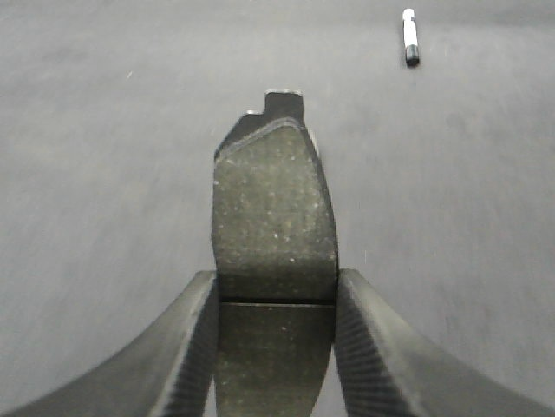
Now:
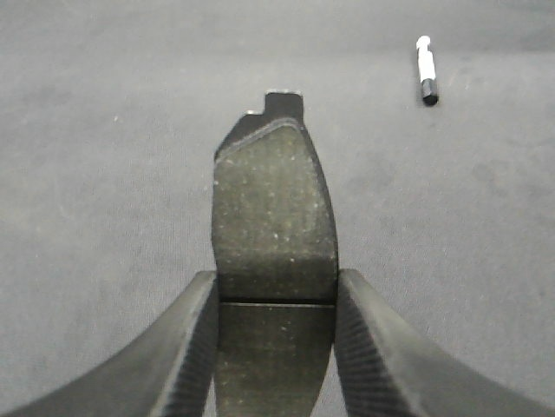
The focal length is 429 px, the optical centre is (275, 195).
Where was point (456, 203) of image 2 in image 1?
[431, 144]
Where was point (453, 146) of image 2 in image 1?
[431, 100]
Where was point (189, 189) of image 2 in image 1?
[198, 133]
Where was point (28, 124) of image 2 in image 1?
[48, 79]
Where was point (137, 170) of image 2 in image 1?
[151, 117]
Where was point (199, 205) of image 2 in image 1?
[207, 145]
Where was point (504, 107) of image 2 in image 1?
[477, 69]
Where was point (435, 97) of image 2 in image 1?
[417, 60]
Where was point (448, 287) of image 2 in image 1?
[421, 206]
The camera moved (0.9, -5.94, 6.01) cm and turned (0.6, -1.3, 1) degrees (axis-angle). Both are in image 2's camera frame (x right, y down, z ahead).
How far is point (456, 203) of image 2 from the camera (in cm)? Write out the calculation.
In image 1: (431, 144)
Lens distortion: small
Corrected for the turn = (431, 144) rotated by (-0.6, 1.3, -1) degrees = (441, 145)
Shift in y = 145 - 203 = -58 px
Pixels from centre = 145 - 195 = -50 px
Depth = (focal length * move down - pixels from centre * move ahead) / shift = (429 * (-5.94) - (-50) * 6.01) / (-58) = (-2548.26 - (-300.5)) / (-58) = -2247.76 / (-58) = 38.8 cm
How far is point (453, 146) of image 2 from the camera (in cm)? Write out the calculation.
In image 1: (431, 100)
Lens distortion: small
Corrected for the turn = (431, 100) rotated by (-0.6, 1.3, -1) degrees = (440, 101)
Shift in y = 101 - 146 = -45 px
Pixels from centre = 101 - 195 = -94 px
Depth = (focal length * move down - pixels from centre * move ahead) / shift = (429 * (-5.94) - (-94) * 6.01) / (-45) = (-2548.26 - (-564.94)) / (-45) = -1983.32 / (-45) = 44.1 cm
